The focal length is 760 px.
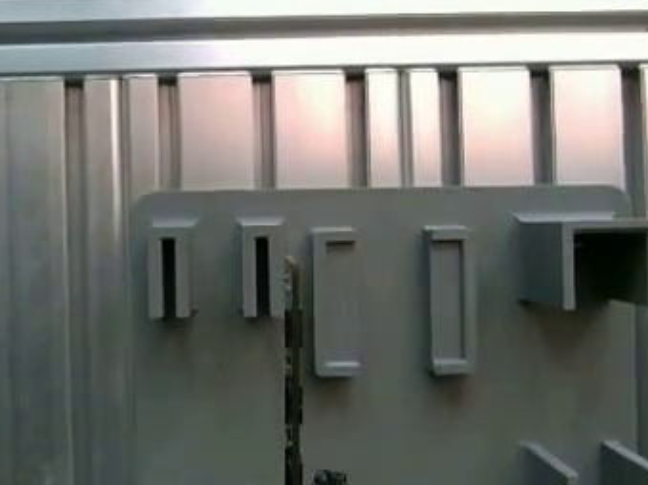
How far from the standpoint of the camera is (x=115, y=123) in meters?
0.310

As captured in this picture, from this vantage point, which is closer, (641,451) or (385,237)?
(385,237)

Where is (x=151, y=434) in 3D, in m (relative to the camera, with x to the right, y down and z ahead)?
(-0.071, 0.079, 0.310)

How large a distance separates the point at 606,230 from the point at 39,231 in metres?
0.223

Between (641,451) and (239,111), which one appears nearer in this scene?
(239,111)

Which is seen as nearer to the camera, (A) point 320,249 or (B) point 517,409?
(A) point 320,249

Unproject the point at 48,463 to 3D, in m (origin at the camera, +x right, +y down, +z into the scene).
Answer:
(-0.115, 0.092, 0.310)

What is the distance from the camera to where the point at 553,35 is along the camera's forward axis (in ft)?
1.084

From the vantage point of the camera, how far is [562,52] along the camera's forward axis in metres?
0.331

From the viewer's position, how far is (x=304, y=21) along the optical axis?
31.7 cm

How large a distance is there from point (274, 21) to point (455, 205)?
108mm

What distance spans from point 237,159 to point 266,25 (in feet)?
0.191

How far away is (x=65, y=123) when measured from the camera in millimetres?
309

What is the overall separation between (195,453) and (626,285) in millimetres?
184

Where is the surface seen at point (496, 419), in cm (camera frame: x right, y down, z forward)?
(7.0, 7.3, 32.6)

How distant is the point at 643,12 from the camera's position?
335mm

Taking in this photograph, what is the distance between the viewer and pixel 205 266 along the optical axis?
30.9cm

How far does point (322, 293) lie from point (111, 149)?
0.346ft

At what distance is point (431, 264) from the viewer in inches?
12.27

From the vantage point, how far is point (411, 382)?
12.64 inches
